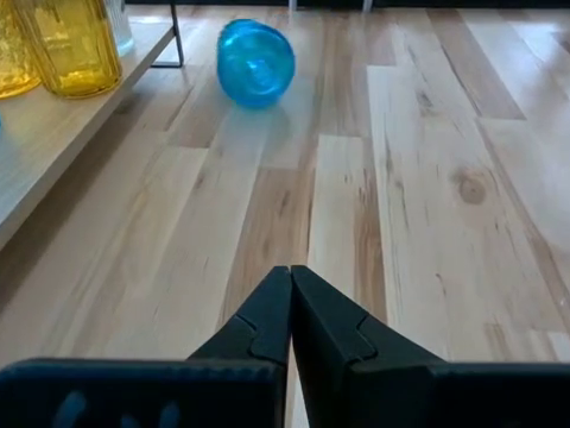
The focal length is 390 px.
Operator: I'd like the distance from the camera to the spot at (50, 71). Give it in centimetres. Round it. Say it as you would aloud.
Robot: twenty-seven centimetres
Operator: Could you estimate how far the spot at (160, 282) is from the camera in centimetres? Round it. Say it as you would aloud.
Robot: twenty-two centimetres
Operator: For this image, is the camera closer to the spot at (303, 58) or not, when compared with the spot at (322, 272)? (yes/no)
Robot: no
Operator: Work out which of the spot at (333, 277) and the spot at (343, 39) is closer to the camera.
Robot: the spot at (333, 277)
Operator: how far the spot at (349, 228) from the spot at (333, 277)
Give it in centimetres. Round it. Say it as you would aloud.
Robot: four centimetres
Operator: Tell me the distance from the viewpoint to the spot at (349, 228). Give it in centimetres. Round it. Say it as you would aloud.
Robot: twenty-five centimetres
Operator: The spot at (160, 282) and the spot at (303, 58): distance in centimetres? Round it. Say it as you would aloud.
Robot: thirty-two centimetres
